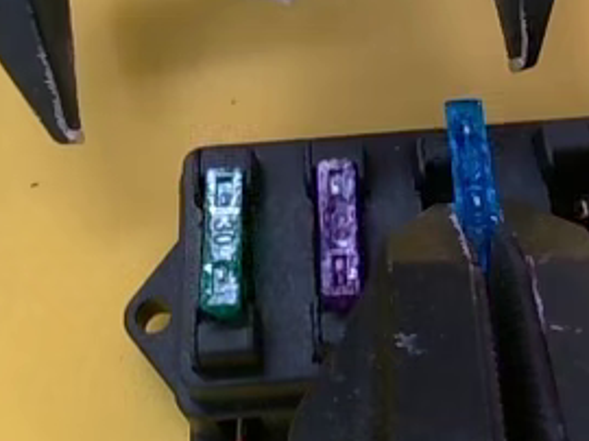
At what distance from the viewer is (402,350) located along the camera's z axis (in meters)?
0.07

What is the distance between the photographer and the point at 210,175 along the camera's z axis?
122mm

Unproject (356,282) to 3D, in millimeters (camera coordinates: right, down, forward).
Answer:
(8, 8, 112)

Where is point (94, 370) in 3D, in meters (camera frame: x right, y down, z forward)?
(-0.031, 0.023, 0.139)

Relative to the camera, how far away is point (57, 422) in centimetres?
13.6

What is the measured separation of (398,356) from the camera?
0.07 meters

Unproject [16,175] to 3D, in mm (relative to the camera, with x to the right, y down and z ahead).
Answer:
(-48, -8, 155)

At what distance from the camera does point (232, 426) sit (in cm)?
12.3

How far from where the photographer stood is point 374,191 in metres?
0.12

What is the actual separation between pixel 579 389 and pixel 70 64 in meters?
0.10

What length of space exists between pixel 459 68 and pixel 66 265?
7.8 cm

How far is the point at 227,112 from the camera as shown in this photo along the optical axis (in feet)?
0.52

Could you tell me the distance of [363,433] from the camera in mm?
64

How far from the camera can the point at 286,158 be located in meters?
0.12
